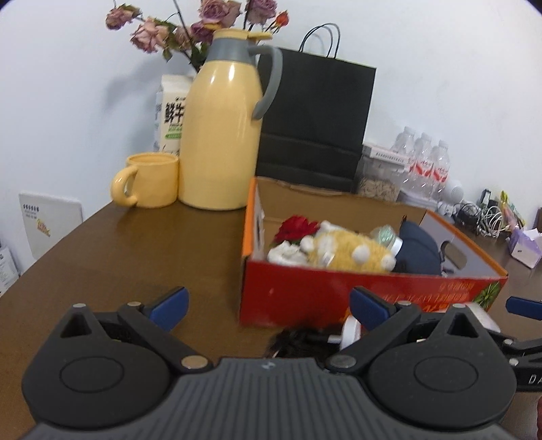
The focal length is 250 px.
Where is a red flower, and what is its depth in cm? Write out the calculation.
Pixel: (296, 228)
Opposite edges: (272, 241), (310, 221)
Size in pixels = sqrt((310 - 272)^2 + (241 - 221)^2) = 43 px
Real size ≈ 5.7 cm
Depth = focal length * real size / size in pixels = 250 * 5.7 / 43 = 33.1 cm
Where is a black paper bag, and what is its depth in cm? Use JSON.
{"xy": [315, 122], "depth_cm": 49.2}
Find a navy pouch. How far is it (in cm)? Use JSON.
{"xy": [418, 252], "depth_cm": 25.0}
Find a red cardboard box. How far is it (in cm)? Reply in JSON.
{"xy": [339, 288], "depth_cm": 18.3}
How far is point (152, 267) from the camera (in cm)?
25.2
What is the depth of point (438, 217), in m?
0.369
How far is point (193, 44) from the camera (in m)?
0.412
